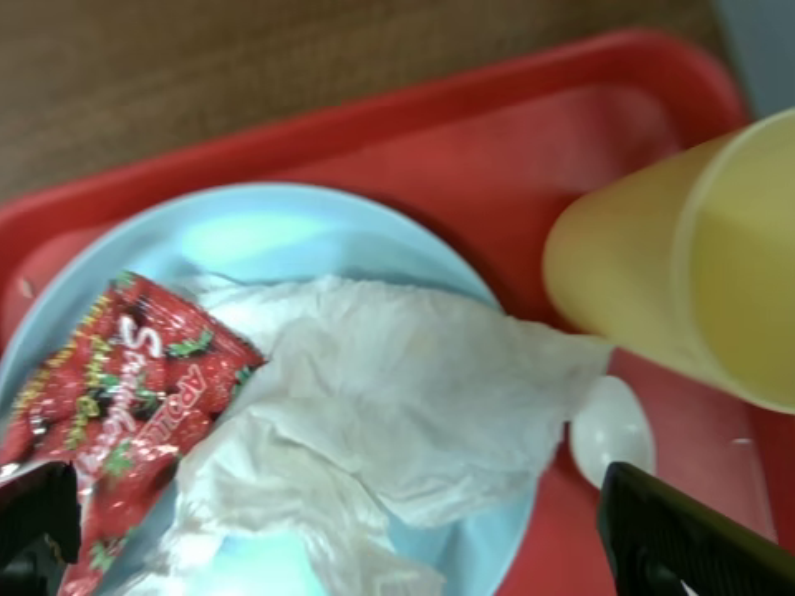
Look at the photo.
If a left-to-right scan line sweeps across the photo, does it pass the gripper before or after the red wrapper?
after
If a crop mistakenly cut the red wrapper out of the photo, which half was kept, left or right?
right
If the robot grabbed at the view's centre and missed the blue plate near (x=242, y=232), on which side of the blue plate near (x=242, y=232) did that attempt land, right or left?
right
